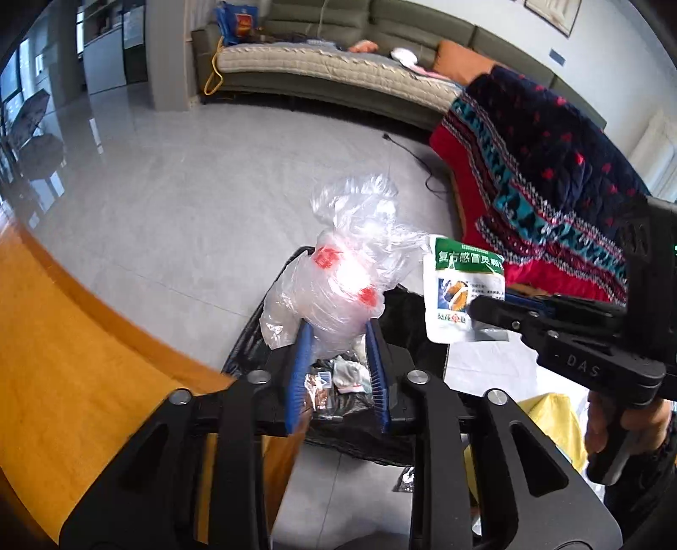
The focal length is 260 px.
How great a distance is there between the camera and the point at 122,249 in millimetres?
653

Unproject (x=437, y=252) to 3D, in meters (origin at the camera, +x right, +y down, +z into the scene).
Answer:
(0.072, -0.014, 0.185)

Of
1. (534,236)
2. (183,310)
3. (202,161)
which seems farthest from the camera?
(202,161)

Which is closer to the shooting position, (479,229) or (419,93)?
(479,229)

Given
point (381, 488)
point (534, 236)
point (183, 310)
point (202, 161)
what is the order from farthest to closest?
point (202, 161)
point (183, 310)
point (534, 236)
point (381, 488)

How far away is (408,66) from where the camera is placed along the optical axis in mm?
1041

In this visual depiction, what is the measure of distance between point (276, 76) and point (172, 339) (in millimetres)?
1398

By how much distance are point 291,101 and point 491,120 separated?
114.0 centimetres

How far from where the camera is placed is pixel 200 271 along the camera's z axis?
674mm

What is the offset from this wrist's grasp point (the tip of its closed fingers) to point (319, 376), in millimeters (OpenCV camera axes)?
(-44, 192, 404)

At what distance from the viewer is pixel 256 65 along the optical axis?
1051 millimetres

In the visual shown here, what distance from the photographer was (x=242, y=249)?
2.432ft

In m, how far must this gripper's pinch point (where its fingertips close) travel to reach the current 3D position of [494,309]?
0.105

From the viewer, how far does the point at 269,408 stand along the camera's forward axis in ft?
0.221

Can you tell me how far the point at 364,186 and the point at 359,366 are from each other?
1.623 feet

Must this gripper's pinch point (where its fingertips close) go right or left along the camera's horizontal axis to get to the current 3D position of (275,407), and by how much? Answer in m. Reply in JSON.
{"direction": "left", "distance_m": 0.019}

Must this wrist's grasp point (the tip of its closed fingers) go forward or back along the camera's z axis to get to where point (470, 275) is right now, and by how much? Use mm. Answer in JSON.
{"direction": "forward", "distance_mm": 43}

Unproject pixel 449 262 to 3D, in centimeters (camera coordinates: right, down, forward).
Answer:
(8.0, -0.6, 18.0)

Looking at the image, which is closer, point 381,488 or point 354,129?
point 381,488

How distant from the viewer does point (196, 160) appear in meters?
0.963

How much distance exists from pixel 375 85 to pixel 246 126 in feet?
2.335

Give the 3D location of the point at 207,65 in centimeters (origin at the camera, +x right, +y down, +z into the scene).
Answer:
(-80.5, -124.4, 105.7)

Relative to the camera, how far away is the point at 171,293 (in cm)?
61.6

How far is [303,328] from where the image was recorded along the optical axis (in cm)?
10.1

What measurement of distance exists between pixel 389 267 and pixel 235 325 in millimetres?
590

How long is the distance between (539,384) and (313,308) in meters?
0.955

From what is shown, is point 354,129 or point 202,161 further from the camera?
point 354,129
